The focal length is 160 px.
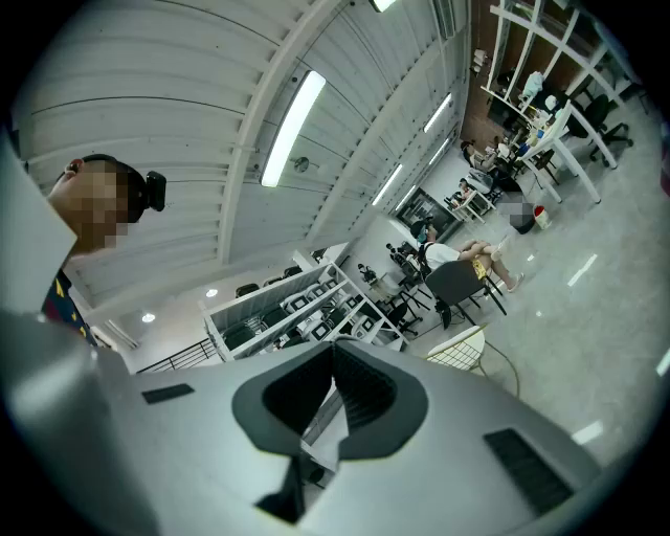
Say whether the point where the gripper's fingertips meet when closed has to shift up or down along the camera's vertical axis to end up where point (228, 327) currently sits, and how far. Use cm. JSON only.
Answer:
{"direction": "down", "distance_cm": 73.3}

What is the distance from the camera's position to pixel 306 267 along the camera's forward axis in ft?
10.408

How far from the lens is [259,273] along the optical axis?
17.202 feet

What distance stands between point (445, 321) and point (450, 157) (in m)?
5.405

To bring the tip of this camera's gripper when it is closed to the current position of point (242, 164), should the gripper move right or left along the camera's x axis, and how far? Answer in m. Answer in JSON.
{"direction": "left", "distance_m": 0.917}

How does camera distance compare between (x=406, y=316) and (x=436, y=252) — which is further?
(x=406, y=316)

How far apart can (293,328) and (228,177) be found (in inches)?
86.13

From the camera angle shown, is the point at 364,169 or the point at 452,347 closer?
the point at 452,347

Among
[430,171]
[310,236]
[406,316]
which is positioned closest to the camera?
[406,316]

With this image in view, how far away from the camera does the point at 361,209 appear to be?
474.6 centimetres

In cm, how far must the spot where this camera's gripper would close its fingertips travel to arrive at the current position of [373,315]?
270.6

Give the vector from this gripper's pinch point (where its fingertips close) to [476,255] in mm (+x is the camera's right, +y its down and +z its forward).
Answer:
(1376, -133, 1120)

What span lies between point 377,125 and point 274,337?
3707 millimetres

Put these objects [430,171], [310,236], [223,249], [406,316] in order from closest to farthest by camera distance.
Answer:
[223,249] → [406,316] → [310,236] → [430,171]

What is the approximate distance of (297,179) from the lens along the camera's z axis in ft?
7.330

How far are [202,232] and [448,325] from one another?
3130 mm

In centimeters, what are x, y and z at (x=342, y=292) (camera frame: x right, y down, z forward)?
(14.7, 52.2, 287.7)

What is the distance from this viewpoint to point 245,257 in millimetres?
2481

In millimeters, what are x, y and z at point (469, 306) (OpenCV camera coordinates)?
(1749, 546, 1659)

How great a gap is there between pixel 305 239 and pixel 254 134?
8.787 ft

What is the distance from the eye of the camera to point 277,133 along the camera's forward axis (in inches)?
45.54

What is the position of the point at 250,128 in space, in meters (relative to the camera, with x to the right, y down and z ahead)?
(-0.757, -1.226, 1.063)

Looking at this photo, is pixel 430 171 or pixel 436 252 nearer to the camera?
pixel 436 252

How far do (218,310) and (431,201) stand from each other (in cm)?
578.8

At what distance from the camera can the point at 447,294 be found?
1.283 m

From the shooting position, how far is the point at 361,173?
3236 mm

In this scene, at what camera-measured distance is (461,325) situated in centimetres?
153.2
